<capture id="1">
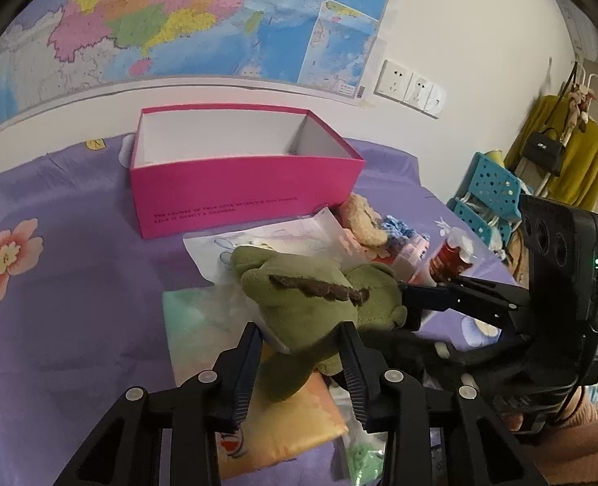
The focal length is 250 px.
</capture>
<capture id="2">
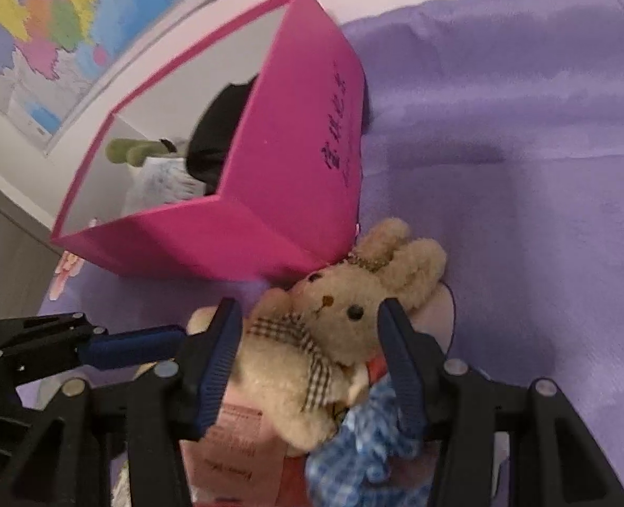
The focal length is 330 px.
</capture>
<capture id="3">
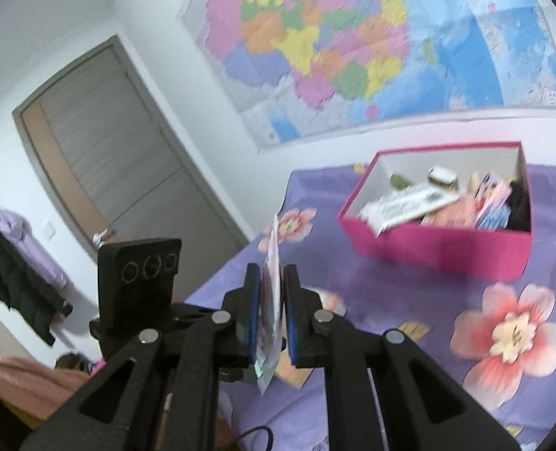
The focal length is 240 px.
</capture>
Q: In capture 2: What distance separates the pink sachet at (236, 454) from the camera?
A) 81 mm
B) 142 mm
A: B
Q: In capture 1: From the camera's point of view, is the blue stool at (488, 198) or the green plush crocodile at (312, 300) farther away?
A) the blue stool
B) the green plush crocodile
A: A
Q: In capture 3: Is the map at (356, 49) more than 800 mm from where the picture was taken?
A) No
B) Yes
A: A
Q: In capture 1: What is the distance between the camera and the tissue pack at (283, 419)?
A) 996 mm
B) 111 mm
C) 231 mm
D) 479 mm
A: B
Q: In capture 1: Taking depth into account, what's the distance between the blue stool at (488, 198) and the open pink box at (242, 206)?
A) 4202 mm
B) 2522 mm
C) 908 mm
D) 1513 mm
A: C
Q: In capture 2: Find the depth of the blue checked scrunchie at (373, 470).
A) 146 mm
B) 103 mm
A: B
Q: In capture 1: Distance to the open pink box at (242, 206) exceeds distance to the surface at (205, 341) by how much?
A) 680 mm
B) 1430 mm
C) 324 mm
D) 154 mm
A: D
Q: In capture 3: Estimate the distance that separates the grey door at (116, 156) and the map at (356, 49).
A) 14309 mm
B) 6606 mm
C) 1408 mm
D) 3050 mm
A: C
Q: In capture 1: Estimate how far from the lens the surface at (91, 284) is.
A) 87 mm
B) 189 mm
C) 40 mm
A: B
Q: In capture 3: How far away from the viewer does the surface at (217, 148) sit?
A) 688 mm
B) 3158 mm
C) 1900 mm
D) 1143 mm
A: D
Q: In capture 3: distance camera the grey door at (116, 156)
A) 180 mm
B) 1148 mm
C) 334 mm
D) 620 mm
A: B
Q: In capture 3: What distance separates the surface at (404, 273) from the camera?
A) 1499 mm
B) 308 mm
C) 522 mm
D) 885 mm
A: B
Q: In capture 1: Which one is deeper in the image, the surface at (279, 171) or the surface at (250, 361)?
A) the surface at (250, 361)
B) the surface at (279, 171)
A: B
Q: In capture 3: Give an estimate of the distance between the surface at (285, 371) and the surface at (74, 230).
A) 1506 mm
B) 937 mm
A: A
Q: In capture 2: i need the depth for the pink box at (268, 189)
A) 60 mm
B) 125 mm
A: B
